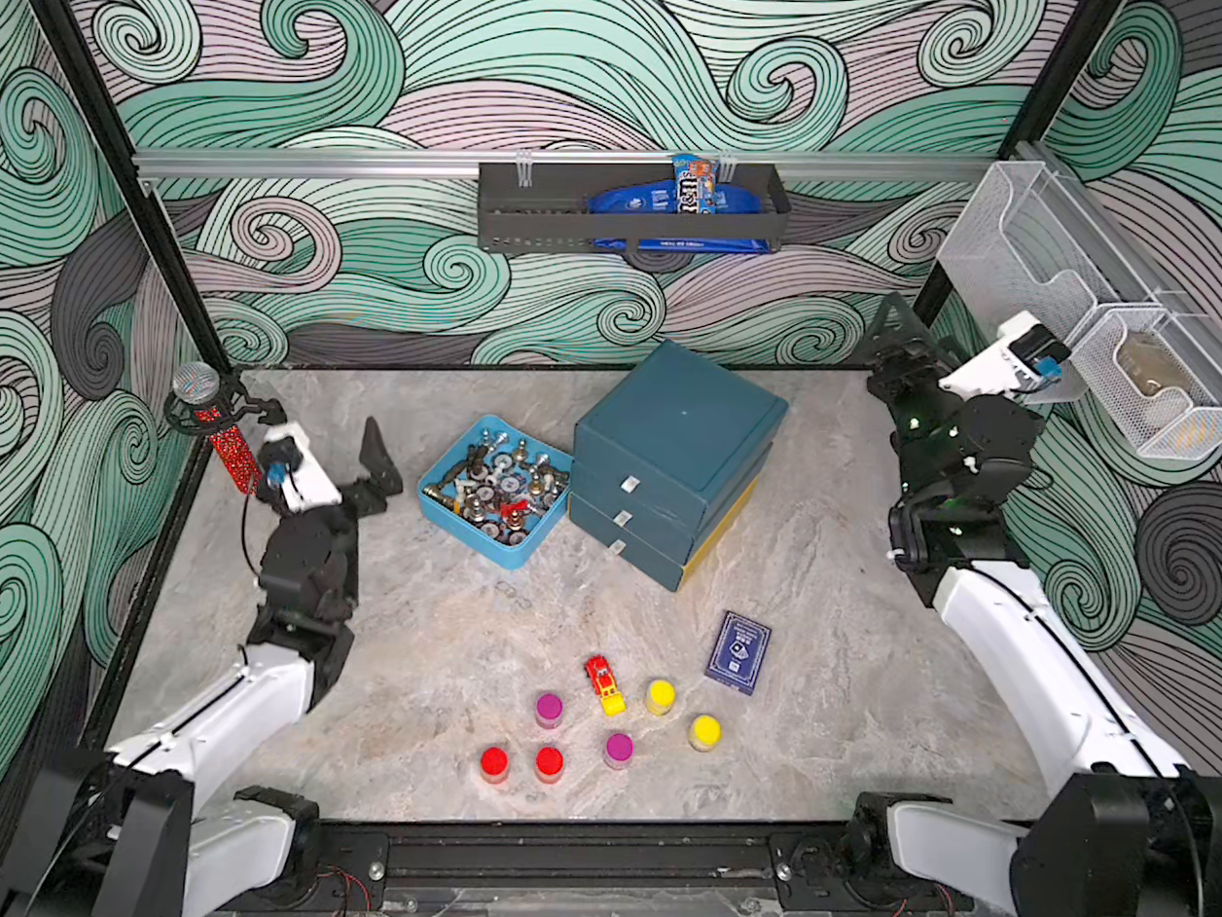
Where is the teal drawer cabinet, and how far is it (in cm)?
(667, 464), 82.1 cm
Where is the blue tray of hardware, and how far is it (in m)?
(500, 490), 1.064 m
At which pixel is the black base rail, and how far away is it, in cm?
(337, 867), 73.6 cm
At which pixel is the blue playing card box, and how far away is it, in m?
(738, 648), 0.891 m
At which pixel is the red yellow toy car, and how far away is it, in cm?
(599, 671), 86.7 cm
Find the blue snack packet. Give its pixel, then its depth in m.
(644, 195), 0.943 m
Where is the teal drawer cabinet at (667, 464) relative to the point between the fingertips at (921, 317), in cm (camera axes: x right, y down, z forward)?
-23.8, 15.5, 10.1
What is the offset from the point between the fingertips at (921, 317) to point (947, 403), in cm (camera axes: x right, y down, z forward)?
-2.1, 9.0, -7.9
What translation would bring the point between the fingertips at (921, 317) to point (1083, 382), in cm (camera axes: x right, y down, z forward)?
17.1, 6.5, 0.8
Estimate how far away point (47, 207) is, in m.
0.837
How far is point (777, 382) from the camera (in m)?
1.228
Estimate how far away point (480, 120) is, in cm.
96.4
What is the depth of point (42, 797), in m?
0.424
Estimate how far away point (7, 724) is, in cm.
76.4
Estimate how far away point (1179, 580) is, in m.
0.737
